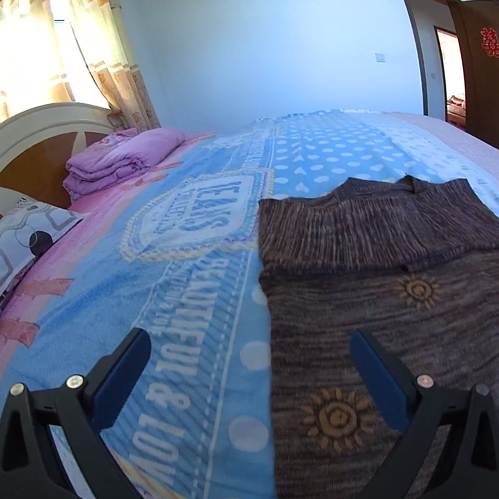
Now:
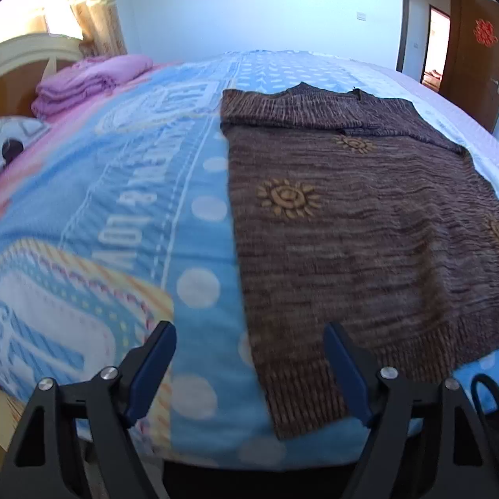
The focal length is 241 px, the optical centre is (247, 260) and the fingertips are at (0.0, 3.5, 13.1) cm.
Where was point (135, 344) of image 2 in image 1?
out of view
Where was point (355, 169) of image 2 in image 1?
[420, 347]
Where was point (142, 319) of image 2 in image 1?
out of view
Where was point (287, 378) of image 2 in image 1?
out of view
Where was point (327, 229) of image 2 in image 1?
[374, 459]
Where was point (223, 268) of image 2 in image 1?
out of view
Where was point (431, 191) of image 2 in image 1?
[498, 362]
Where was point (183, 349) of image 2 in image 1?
out of view
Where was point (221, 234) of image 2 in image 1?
[261, 469]
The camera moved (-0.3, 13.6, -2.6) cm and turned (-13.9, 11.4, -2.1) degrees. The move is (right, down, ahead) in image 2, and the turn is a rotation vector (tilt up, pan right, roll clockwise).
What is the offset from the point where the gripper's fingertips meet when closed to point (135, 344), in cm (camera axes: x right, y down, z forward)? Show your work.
In image 1: out of view, so can't triangulate
Depth by eye ~ 14.2 cm
Right of the camera ~ -7.5 cm
Down from the camera ~ 5.6 cm
From the fingertips = (right, down, depth) - fingertips = (-7.5, 5.6, 14.2) - (0.0, 3.5, 13.1) = (-7.5, 2.1, 1.1) cm
If I closed now, would that point be between the fingertips? no
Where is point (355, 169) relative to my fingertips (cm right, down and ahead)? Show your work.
In image 1: (420, 347)
Lens distortion: too large to triangulate
Depth by eye ~ 22.7 cm
Right of the camera ~ 11.6 cm
Down from the camera ~ -9.9 cm
From the fingertips = (right, down, depth) - fingertips = (11.6, -9.9, 22.7) - (0.0, 3.5, 13.1) = (11.6, -13.4, 9.6) cm
If I closed now, would that point be between the fingertips? no
